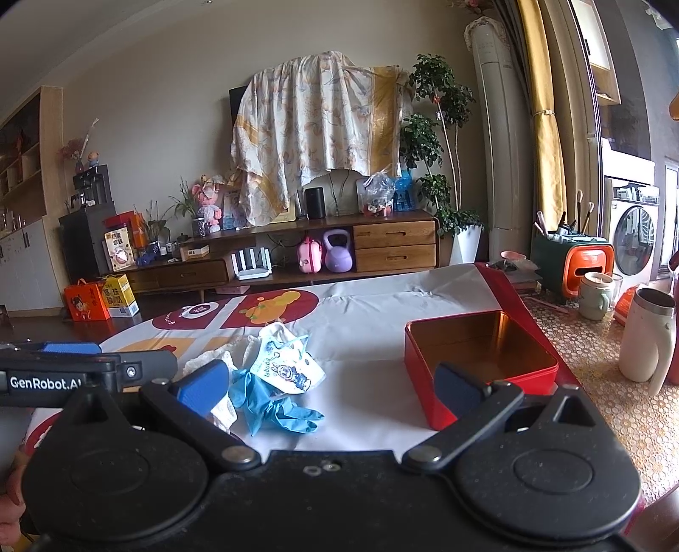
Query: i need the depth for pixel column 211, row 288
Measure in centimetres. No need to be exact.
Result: It's about 196 centimetres away.
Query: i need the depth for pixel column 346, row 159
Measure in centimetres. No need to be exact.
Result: It's about 179 centimetres away.
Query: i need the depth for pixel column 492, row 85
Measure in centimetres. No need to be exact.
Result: It's about 137 centimetres away.
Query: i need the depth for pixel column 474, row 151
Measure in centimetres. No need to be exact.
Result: It's about 169 centimetres away.
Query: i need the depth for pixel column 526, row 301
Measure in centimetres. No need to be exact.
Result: It's about 60 centimetres away.
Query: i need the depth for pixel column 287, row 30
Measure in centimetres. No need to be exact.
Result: It's about 159 centimetres away.
